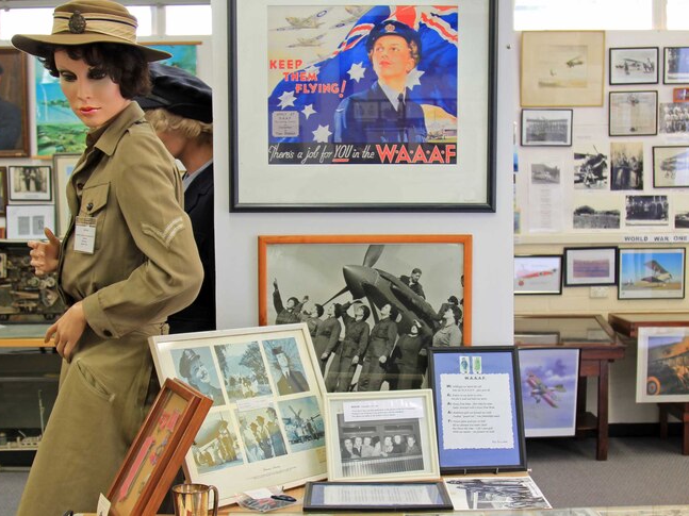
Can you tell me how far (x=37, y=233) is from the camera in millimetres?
4826

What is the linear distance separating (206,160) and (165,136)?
141mm

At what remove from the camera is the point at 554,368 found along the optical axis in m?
4.29

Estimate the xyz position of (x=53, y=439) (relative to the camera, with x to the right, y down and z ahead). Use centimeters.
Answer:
(-62, 39, 149)

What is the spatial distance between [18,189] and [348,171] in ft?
12.1

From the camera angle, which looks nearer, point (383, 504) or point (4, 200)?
point (383, 504)

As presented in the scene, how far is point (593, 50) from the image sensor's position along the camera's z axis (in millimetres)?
4767

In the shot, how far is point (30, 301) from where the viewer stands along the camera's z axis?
4.35 m

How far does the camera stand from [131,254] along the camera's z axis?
1549 mm

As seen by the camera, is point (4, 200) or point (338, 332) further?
point (4, 200)

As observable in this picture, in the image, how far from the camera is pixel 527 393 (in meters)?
4.33

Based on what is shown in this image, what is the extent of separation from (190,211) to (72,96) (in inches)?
22.6

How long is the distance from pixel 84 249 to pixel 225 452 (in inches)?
22.0

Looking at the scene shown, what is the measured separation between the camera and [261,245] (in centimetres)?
186

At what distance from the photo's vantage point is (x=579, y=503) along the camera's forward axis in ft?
12.1

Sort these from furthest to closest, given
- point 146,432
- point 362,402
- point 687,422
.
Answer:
point 687,422 > point 362,402 > point 146,432

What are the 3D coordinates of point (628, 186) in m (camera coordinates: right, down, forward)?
(1.95, -0.49, 4.83)

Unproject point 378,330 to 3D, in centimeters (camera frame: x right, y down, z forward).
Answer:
(9, 19, 189)

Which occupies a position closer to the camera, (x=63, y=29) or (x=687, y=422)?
(x=63, y=29)

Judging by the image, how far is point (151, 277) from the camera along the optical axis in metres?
1.45

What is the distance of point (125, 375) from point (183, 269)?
0.95 feet

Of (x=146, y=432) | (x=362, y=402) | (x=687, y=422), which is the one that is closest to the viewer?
(x=146, y=432)

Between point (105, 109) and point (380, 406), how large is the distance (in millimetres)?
954
